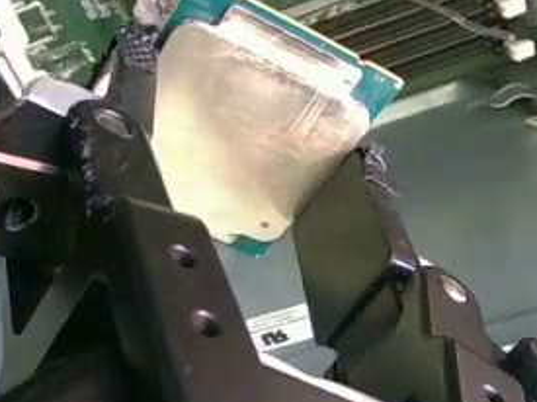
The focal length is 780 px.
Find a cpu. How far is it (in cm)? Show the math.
Position in the image: (258, 106)
Edges: (155, 75), (329, 168)
Size in pixels = sqrt((329 - 155)^2 + (168 - 75)^2) = 197 px
True size: about 3.9 cm
Distance from the camera = focal length * true size / size in pixels = 780 * 3.9 / 197 = 15.4 cm
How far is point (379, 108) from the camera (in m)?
0.146
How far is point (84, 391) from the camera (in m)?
0.072
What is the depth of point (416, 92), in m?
0.331
